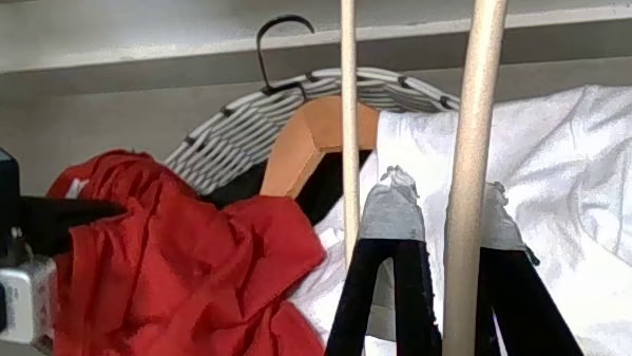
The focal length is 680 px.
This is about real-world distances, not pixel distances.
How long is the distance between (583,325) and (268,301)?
0.672 feet

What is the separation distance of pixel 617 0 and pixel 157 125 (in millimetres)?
670

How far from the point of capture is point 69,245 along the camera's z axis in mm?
405

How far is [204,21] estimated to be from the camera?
3.182ft

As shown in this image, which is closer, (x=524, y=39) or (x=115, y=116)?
(x=524, y=39)

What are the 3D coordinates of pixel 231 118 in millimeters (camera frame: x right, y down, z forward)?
(-70, -50, 595)

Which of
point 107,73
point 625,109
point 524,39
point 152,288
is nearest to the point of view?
point 625,109

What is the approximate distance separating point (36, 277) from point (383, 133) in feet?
0.746

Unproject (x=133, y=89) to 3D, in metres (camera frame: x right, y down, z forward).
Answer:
(-0.284, -0.138, 1.119)

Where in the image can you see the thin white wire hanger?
(482, 51)

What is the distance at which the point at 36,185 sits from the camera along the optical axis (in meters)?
1.137

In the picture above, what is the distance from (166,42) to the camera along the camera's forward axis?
1027 mm

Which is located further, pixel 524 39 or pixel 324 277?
pixel 524 39

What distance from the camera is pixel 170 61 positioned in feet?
3.411

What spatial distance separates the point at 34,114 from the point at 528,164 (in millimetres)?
1044

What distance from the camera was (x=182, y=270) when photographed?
1.395 feet

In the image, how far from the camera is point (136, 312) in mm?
420

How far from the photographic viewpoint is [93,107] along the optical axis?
1.152 m
